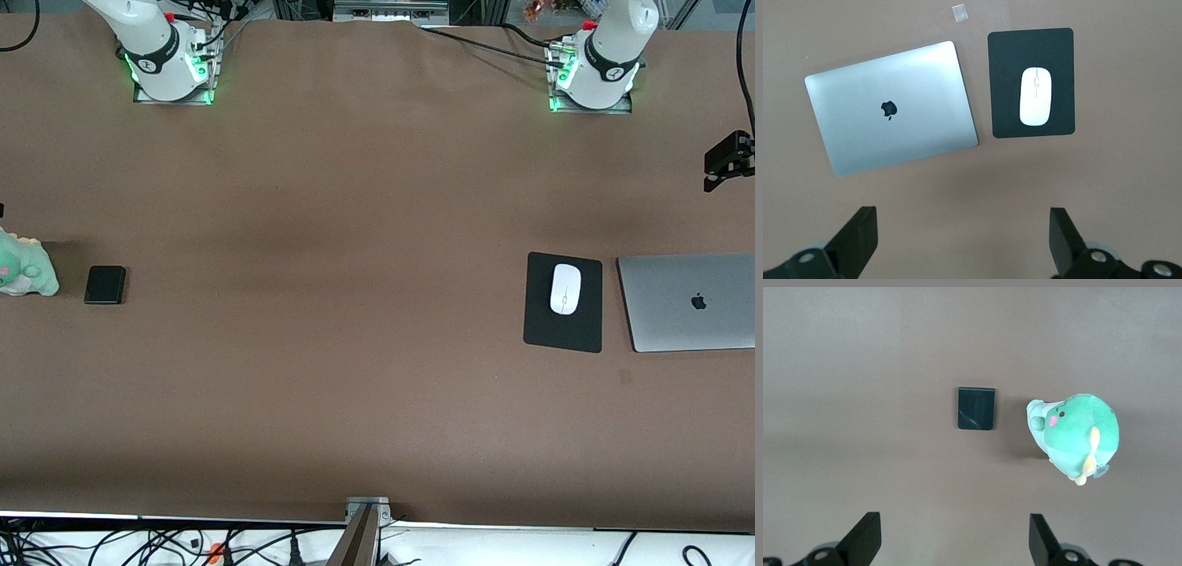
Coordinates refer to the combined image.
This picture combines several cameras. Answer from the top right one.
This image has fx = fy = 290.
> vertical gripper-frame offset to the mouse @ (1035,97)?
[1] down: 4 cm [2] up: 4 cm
[2]
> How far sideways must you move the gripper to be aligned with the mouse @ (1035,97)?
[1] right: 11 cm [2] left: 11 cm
[1]
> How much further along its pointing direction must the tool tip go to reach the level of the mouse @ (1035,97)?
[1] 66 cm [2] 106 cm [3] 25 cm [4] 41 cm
[4]
